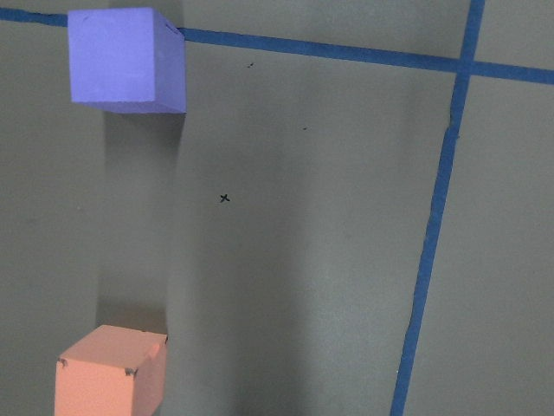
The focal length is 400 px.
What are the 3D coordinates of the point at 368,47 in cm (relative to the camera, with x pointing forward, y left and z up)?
(29.9, -6.7, 11.9)

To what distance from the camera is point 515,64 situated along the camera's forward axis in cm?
28.8

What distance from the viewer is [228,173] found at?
321 millimetres

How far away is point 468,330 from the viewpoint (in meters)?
0.31

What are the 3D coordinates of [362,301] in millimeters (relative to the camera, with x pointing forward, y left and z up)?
(320, -67, -75)

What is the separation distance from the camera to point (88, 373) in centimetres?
28.3

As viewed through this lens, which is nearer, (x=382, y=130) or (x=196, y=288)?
(x=382, y=130)

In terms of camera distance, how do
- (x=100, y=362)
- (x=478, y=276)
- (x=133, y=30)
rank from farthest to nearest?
(x=478, y=276)
(x=100, y=362)
(x=133, y=30)

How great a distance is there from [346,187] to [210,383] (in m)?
0.20

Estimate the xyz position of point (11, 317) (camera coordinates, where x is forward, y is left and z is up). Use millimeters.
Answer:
(357, 239, -99)

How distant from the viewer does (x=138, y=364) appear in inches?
11.46

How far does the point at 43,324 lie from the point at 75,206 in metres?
0.11

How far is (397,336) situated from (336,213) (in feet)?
0.36

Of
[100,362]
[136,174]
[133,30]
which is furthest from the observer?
[136,174]

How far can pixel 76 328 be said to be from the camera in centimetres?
35.1

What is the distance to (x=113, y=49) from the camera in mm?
261

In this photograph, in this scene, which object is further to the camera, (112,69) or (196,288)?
(196,288)

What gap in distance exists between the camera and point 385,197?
1.014ft

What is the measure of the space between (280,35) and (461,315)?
0.26 m

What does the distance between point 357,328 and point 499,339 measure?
109 millimetres

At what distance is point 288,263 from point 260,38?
0.18 m

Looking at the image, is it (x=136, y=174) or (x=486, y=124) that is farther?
(x=136, y=174)

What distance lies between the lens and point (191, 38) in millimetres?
313
